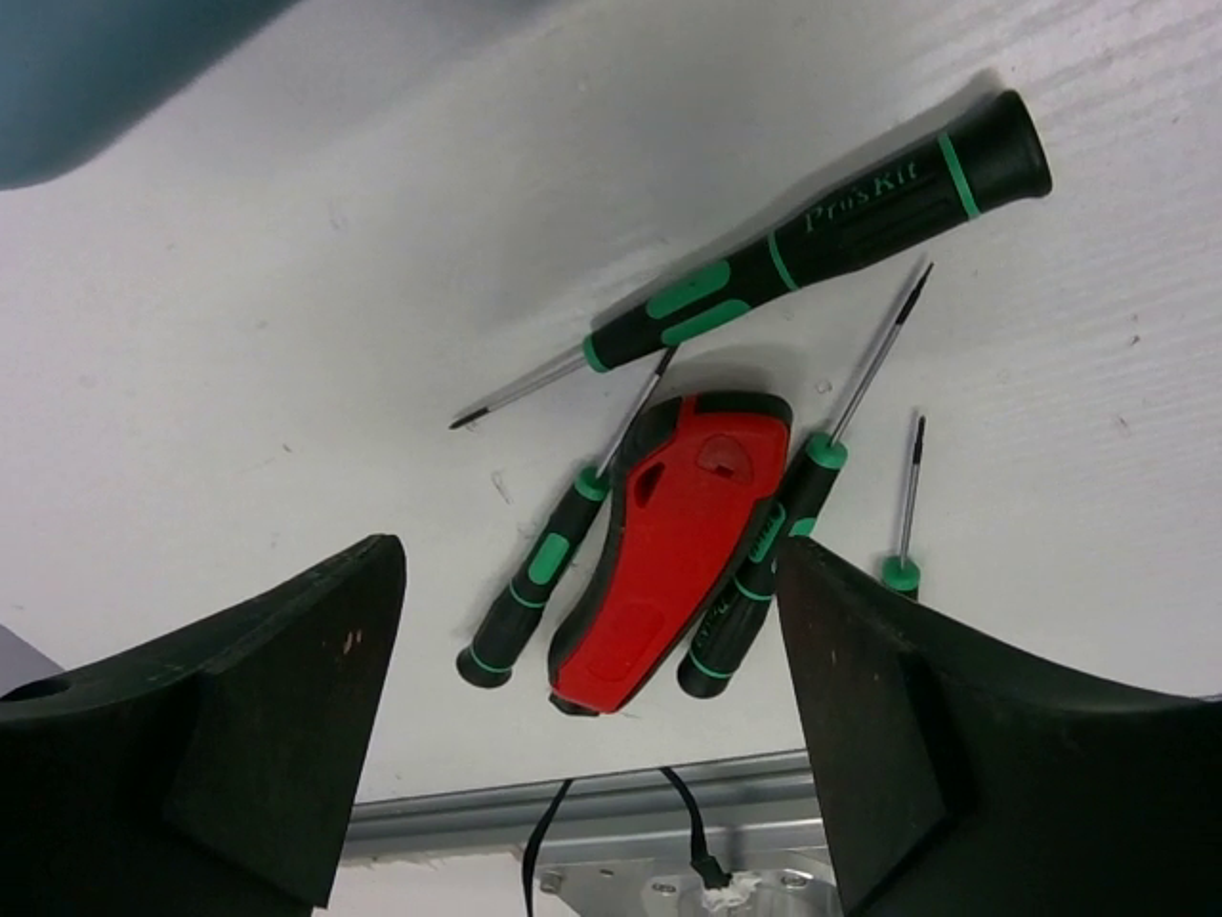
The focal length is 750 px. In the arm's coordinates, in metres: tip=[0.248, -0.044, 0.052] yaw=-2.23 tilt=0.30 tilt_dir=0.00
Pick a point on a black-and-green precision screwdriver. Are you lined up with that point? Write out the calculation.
Black-and-green precision screwdriver: pixel (732, 621)
Where the gripper would land: (625, 428)
Offset right in the picture ≈ 0.032 m
Offset up in the picture ≈ -0.060 m
Picture right, in the arm's axes = (cos(yaw), sin(yaw)) = (cos(-2.23), sin(-2.23)) = (-0.612, -0.790)
Picture up, in the arm's axes = (-sin(yaw), cos(yaw)) = (0.790, -0.612)
Move = offset right * picture right + offset up * picture up = 0.032 * (-0.612, -0.790) + (-0.060) * (0.790, -0.612) = (-0.067, 0.011) m
Goal = tip + move = (0.248, -0.044) + (-0.067, 0.011) = (0.181, -0.033) m
Length of the move = sqrt((-0.067)^2 + 0.011^2) = 0.068 m
Lined up (within 0.02 m)? 0.068 >= 0.02, so no
